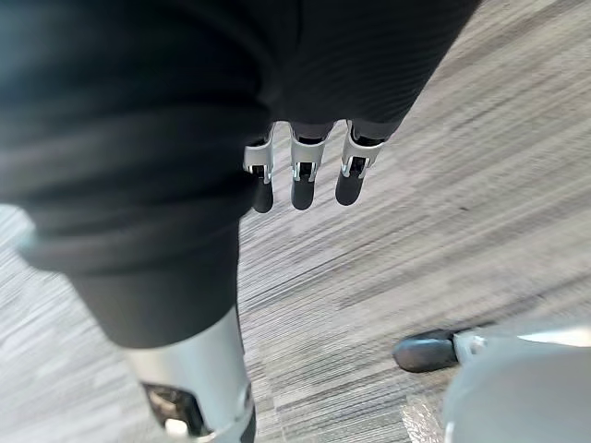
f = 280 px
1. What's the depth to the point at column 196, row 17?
That's 4.2 cm.
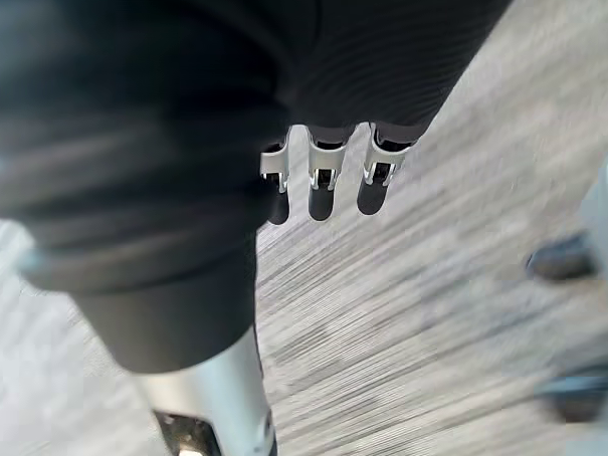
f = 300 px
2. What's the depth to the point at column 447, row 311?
That's 53.1 cm.
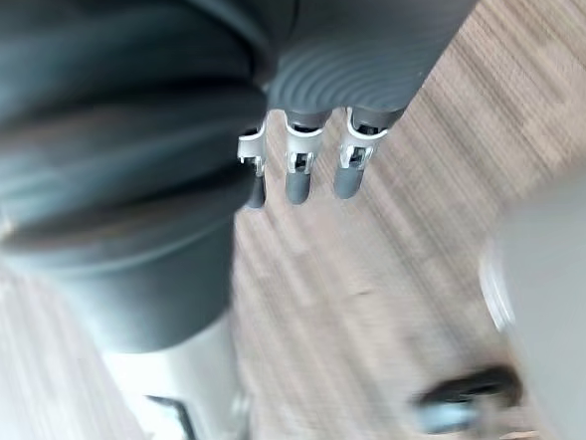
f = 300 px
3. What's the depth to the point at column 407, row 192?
That's 53.8 cm.
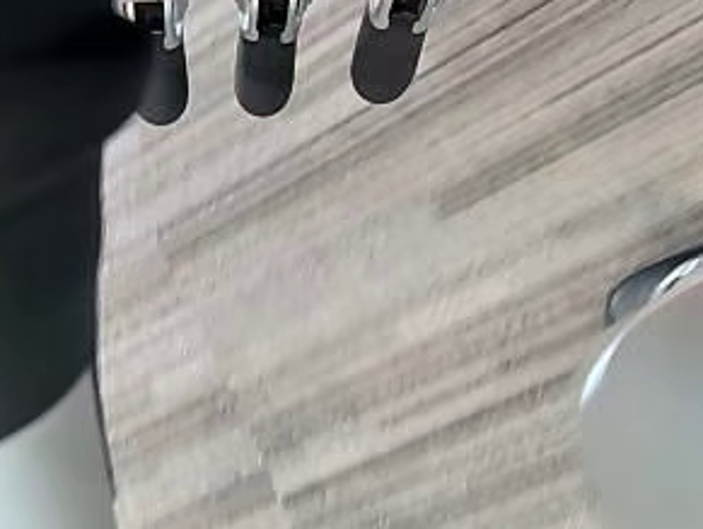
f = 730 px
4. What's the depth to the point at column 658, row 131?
That's 55.2 cm.
